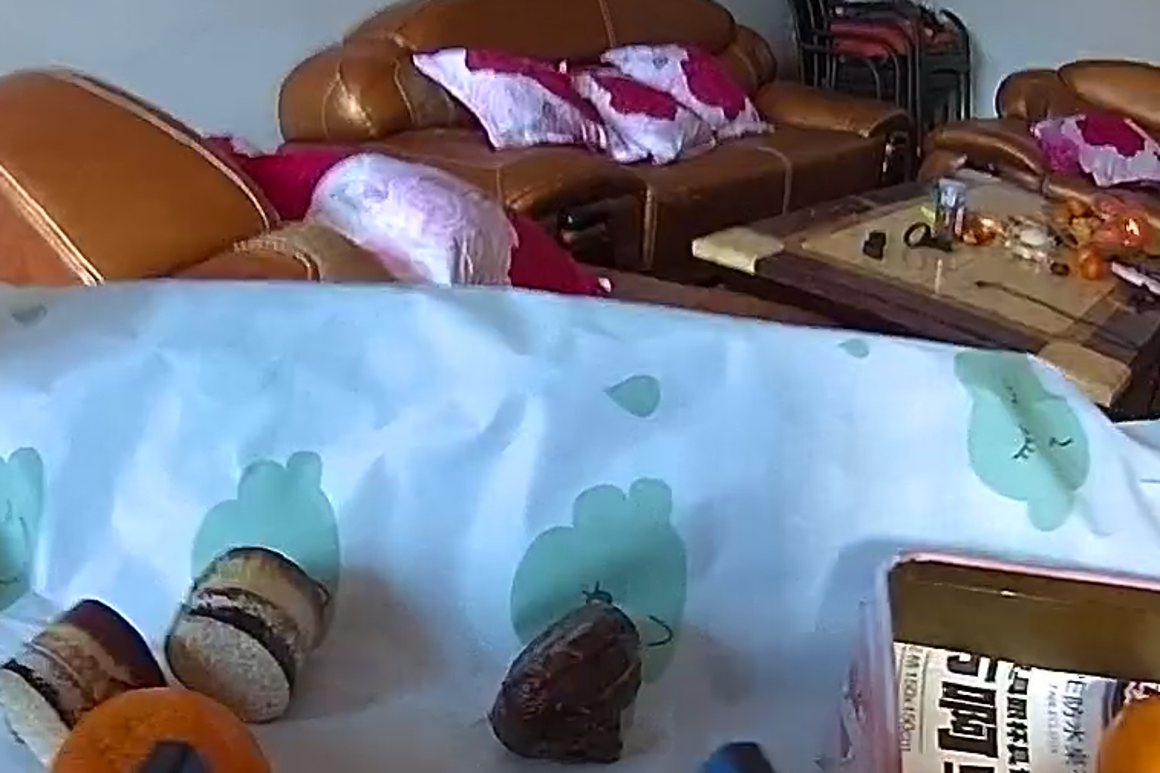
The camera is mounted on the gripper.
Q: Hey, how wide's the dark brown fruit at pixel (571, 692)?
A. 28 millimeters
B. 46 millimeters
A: A
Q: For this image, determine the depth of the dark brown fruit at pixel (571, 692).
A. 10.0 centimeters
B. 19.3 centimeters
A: B
